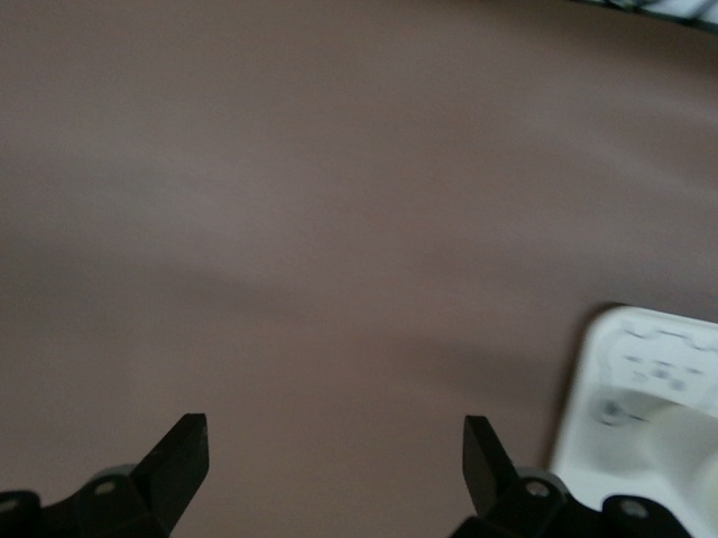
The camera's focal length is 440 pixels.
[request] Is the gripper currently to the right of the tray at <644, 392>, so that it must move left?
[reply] No
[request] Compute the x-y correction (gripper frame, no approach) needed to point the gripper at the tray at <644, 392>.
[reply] 0.245 meters to the right; 0.054 meters down
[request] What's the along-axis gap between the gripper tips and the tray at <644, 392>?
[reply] Approx. 0.191 meters
